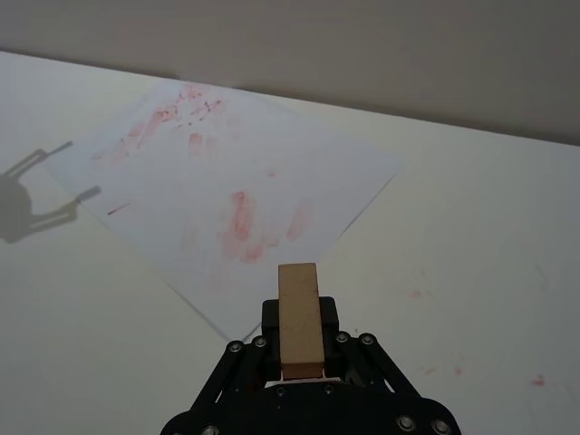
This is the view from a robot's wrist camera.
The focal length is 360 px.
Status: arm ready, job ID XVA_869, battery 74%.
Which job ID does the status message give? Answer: The job ID is XVA_869.
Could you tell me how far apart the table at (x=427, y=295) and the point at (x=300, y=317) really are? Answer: 124 millimeters
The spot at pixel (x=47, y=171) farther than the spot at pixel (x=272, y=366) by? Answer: 193 millimeters
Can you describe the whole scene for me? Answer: A sheet of white paper with red smears lies at an angle on a white tabletop, with a plain greyish wall behind it. A black gripper reaches in from the bottom edge with a light brown block in its grip. A grey shadow falls on the left side, and a few faint red marks dot the tabletop on the right.
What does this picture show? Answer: A black robotic gripper holds a tan block above a white surface where a sheet of paper is covered in reddish smudges.
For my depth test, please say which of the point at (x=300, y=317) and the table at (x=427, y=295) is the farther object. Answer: the table
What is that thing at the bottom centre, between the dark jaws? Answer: It's a tan, wood-like rectangular block.
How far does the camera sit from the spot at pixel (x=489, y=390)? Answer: 202 millimeters
